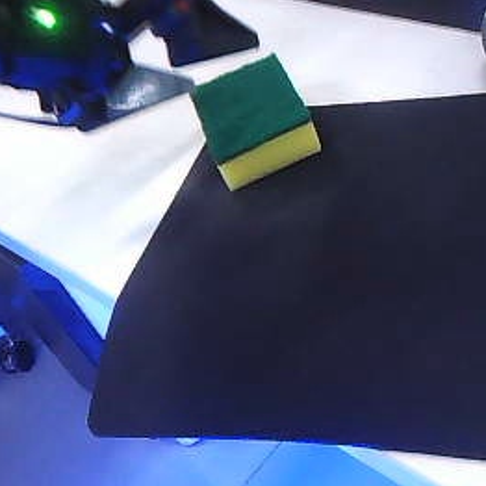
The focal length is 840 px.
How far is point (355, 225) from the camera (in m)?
0.507
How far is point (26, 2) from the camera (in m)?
0.463
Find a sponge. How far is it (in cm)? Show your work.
Position in the image: (256, 121)
Endpoints: (207, 142), (302, 99)
Span in pixels = √((302 - 207)² + (142 - 99)²) = 104 px
True span ≈ 6.9 cm
Distance from the camera = focal length · true span / span in pixels = 840 · 6.9 / 104 = 55.7 cm
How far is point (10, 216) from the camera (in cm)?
63.4
